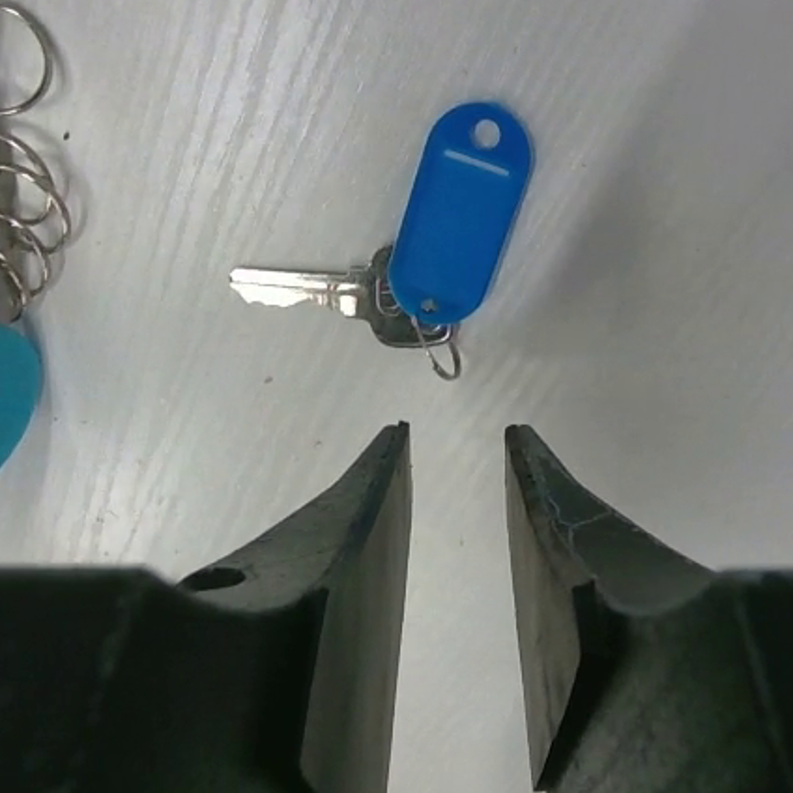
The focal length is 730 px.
Scanning this photo from top to bottom, which do you reach first, the blue tag located at column 477, row 158 or the silver key located at column 358, row 292? Answer: the blue tag
Spin the picture half a turn in its own plane. Which side of the silver key located at column 358, row 292 is the blue tag located at column 477, row 158 on then, right or left? Answer: left
Looking from the camera, where would a wedge on the silver key located at column 358, row 292 stop it from drifting sideways into the blue tag located at column 477, row 158, left or right? Answer: right
Trimming the picture strip by strip from its top, does the blue tag located at column 477, row 158 survive longer than the silver key located at column 358, row 292? Answer: no
